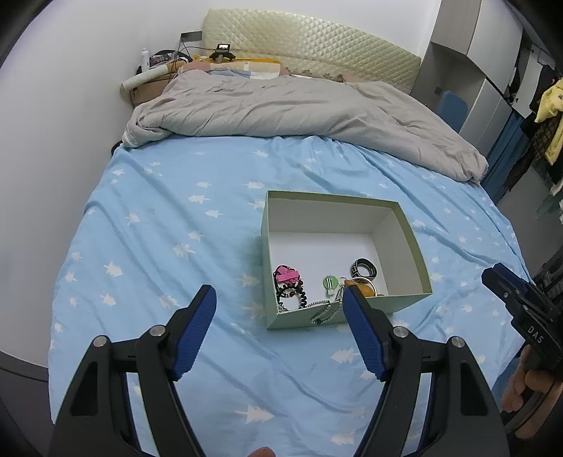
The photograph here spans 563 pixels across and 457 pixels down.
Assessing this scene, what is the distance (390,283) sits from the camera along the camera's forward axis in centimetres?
35.7

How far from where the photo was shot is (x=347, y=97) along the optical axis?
86.7 cm

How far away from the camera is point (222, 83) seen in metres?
0.756

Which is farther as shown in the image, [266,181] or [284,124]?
[284,124]

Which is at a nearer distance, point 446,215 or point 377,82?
point 446,215

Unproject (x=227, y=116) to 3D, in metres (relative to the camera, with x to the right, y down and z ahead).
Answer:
(-0.150, -0.334, 0.552)

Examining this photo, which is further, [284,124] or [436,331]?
[284,124]

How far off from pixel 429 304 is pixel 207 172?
0.574 m

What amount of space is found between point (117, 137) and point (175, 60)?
2.107 feet

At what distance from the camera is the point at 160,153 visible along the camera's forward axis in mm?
504

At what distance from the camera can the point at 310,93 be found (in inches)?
33.17

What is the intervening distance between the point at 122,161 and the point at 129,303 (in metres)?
0.407

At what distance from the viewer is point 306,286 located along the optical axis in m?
0.346

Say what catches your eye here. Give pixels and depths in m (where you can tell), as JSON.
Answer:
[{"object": "chain", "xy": [322, 311]}, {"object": "blue bed sheet", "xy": [158, 218], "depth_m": 0.377}, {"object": "pink clip", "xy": [286, 274], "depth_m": 0.339}]

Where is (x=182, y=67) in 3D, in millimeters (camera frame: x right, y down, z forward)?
(-568, -971, 912)

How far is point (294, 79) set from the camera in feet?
3.096

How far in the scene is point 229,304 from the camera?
1.006 ft

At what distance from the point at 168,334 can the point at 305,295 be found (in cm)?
28.3
